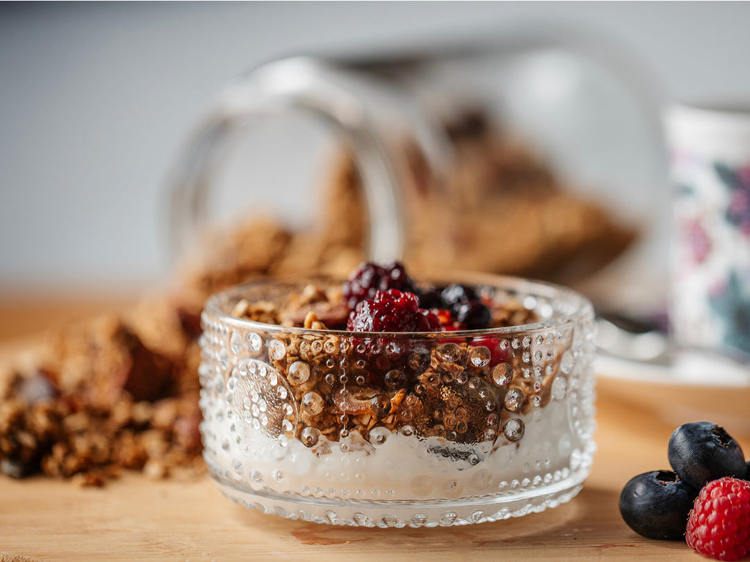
Operator: will need to grip the blueberry at (657, 505), how wide is it
Robot: 0.7 inches
Operator: What is the length of the glass bowl at (400, 412) at its widest or tallest, whichever is longer?
(A) 2.1 inches (B) 6.3 inches (C) 3.7 inches
Robot: C
Operator: From the camera, how far is the raspberry at (731, 520)?
(A) 14.8 inches (B) 31.9 inches
Robot: A
Operator: Determine the distance from the raspberry at (731, 520) to the glass bowl at (400, 412).
(A) 5.4 inches (B) 3.2 inches
Robot: B
Operator: Give the depth of the blueberry at (657, 505) relative to the camera.
(A) 5.5 inches (B) 3.3 inches (C) 15.4 inches (D) 9.2 inches
Robot: C
